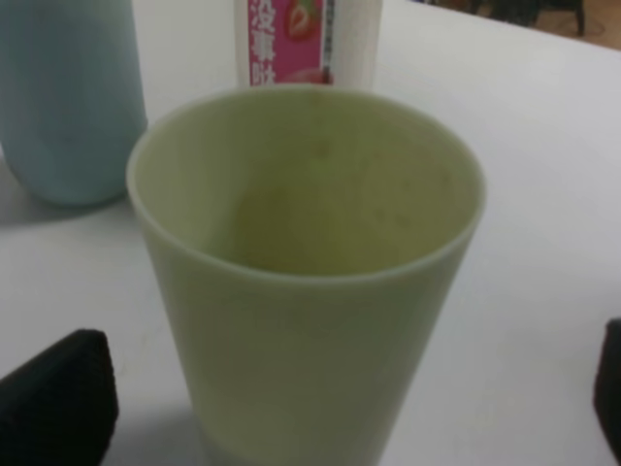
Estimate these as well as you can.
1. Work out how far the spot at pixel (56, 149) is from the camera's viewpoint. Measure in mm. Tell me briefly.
In this image, the depth of the spot at pixel (56, 149) is roughly 300 millimetres.
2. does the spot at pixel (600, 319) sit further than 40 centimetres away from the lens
no
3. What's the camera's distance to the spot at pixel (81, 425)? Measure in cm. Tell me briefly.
Seen from the camera, the spot at pixel (81, 425) lies at a depth of 10.8 centimetres.
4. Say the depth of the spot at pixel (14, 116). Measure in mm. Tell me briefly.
Looking through the camera, the spot at pixel (14, 116) is about 287 millimetres away.
